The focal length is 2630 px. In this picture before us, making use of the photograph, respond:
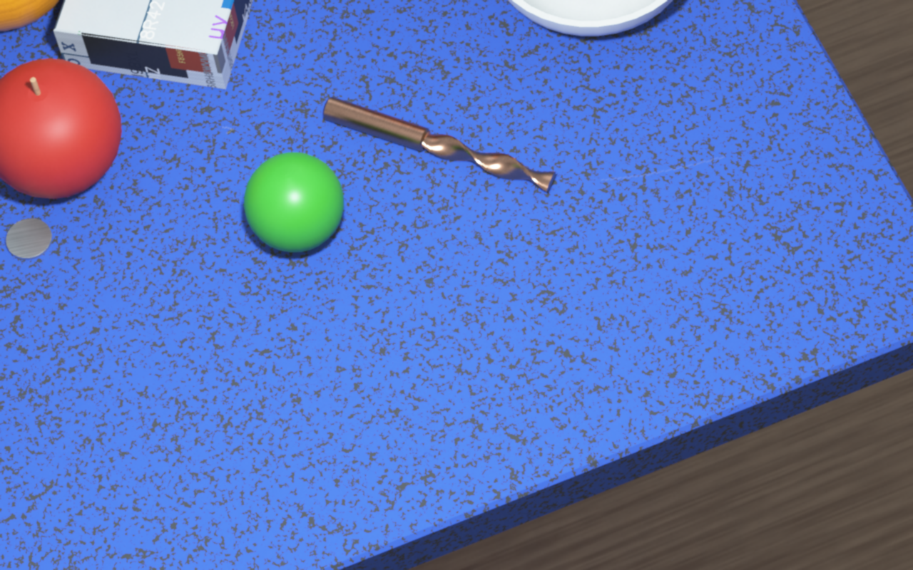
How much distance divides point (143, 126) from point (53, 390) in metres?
0.134

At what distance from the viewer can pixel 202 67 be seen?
1.166 m

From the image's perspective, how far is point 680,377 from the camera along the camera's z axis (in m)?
1.094

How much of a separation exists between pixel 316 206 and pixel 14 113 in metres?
0.135

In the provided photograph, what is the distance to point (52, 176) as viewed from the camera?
1120mm

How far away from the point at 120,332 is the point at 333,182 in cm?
11.2

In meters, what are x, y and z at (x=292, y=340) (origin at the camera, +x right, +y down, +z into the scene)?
(-0.070, 0.023, 1.114)

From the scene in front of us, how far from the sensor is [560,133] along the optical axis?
1156mm

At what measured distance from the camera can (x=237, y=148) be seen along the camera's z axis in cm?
116.3

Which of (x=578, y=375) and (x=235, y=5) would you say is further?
(x=235, y=5)

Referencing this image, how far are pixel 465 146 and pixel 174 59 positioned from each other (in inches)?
5.38

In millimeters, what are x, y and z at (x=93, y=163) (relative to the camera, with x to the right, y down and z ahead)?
(-156, -52, 1124)

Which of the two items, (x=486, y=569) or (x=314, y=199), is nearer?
(x=314, y=199)

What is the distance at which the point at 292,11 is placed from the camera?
119.7 cm

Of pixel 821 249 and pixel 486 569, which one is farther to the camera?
pixel 486 569

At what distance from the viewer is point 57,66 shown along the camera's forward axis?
112.7 cm

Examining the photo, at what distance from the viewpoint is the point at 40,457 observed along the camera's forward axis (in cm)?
109.4

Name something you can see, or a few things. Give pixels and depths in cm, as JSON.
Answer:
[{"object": "ball", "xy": [294, 201], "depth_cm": 110.1}]
